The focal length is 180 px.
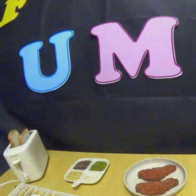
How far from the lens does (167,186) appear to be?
399 mm

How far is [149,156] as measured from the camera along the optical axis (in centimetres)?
61.6

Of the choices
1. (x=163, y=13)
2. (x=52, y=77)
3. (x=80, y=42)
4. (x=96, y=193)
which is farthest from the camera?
(x=52, y=77)

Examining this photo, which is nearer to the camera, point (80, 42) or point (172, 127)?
point (172, 127)

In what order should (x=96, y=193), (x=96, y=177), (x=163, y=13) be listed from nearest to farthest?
(x=96, y=193)
(x=96, y=177)
(x=163, y=13)

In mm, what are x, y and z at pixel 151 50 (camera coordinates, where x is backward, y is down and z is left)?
(-629, -210, -181)

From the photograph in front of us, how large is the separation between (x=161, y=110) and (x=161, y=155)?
0.20 metres

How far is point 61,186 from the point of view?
538 mm

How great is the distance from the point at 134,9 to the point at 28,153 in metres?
0.72

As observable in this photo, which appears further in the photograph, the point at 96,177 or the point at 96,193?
the point at 96,177

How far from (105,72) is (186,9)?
43.4 centimetres

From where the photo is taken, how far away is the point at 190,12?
555 millimetres

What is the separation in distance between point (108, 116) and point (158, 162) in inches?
11.83

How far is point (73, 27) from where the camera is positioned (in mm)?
730

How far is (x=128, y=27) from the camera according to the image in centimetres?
64.8

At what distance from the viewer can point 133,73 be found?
66.8 centimetres

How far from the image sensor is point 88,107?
2.500 ft

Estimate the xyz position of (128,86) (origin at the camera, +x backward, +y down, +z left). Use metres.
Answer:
(-0.684, -0.050, -0.115)

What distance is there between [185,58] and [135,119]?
1.102 feet

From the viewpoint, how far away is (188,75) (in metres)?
0.59

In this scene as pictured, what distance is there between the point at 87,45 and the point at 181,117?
512mm

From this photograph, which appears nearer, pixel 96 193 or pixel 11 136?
pixel 96 193

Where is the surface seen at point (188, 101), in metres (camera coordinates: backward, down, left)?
(-0.607, 0.008, -0.334)
